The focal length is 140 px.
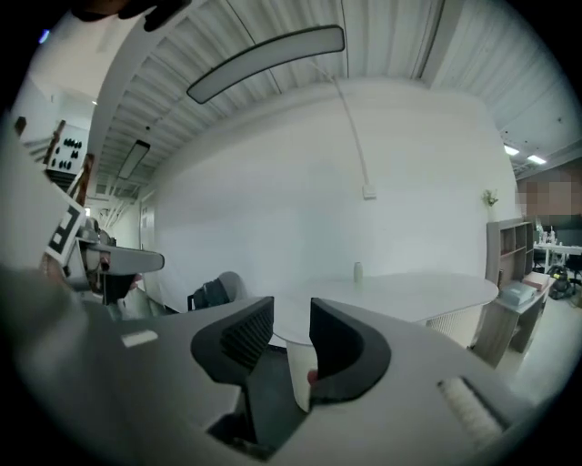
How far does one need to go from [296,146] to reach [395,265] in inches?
43.95

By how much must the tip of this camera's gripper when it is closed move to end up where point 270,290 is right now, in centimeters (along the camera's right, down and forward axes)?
(-17.4, 41.5, 91.8)

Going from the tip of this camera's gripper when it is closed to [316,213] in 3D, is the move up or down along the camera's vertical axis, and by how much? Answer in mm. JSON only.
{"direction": "up", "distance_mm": 178}

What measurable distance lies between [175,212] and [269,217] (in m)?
1.412

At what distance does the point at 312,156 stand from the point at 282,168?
249mm

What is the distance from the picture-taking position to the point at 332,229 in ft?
2.951

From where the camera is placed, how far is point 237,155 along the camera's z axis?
3.759 ft

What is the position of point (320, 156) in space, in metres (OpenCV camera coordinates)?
(0.199, -0.556, 0.927)

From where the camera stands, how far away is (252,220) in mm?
1079

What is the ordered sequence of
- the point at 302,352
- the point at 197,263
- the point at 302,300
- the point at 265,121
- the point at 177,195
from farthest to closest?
the point at 177,195
the point at 197,263
the point at 265,121
the point at 302,300
the point at 302,352

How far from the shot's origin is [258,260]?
105.7 centimetres

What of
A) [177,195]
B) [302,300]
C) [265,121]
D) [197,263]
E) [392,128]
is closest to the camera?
[302,300]

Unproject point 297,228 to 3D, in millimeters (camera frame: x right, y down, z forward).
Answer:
(31, -19, 969)

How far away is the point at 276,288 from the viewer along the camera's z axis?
3.309 feet

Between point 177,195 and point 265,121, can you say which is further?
point 177,195

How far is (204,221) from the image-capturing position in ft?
4.105

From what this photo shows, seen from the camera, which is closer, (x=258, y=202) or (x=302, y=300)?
(x=302, y=300)

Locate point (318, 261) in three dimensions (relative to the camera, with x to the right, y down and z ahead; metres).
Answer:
(0.174, 0.207, 0.922)

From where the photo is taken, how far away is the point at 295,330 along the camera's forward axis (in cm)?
40.5

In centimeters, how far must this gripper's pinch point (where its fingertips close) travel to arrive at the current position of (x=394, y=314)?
53.6

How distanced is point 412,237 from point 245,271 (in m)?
1.281

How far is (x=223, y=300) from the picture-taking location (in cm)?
104.8

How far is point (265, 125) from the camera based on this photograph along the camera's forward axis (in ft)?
3.513

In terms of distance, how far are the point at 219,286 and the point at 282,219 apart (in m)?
0.823

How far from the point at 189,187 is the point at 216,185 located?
49.8cm

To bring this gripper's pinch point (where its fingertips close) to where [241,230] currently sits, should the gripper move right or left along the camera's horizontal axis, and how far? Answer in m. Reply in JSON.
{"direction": "left", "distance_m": 0.430}

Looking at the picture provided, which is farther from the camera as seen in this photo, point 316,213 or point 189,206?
point 189,206
